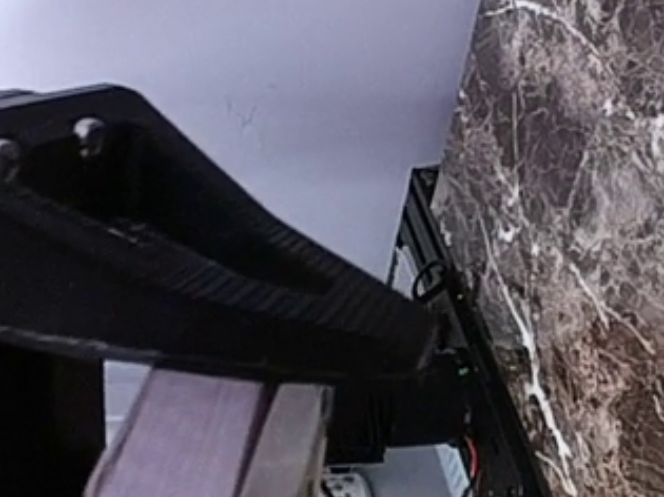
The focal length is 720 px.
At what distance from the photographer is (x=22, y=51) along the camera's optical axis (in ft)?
1.619

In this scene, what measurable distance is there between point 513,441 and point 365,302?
35.0 cm

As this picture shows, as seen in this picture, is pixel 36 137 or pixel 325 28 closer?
pixel 36 137

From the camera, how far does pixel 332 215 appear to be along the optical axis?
25.03 inches

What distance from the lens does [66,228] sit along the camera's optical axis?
0.269ft

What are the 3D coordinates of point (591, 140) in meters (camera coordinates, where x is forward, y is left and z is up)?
(0.337, -0.127, 0.053)

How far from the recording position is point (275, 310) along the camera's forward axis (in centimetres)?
8.6

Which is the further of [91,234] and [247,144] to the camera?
[247,144]

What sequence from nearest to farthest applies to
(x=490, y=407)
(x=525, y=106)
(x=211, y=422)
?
(x=211, y=422), (x=525, y=106), (x=490, y=407)

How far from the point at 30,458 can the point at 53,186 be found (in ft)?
0.209

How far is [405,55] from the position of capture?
540 mm

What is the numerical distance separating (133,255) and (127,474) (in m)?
0.028

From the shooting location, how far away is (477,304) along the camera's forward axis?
1.586 ft

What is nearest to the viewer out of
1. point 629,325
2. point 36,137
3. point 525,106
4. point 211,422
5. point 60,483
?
point 211,422

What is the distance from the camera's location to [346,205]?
2.065ft

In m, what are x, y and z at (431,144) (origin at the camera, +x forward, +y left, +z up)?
(0.597, -0.083, 0.087)

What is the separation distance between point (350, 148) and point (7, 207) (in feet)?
1.707

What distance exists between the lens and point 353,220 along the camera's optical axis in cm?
64.1

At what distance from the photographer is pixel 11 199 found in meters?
0.082

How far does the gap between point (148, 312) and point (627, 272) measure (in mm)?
274

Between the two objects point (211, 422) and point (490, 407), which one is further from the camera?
point (490, 407)

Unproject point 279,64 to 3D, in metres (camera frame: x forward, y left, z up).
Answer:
(0.532, 0.041, 0.138)

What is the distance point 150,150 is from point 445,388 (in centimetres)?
36.8
